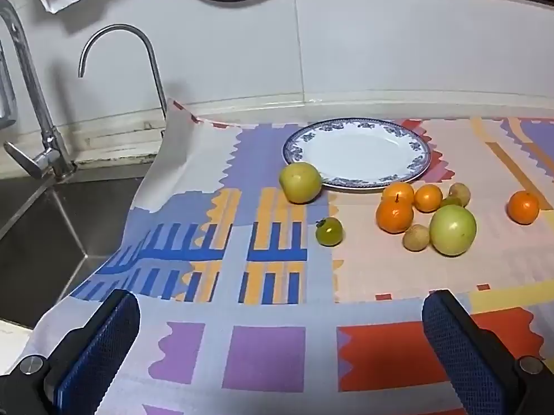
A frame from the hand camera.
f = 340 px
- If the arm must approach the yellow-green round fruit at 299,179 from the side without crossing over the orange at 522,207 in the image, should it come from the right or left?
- Left.
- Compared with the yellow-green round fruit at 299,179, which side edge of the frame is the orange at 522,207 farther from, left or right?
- Left.
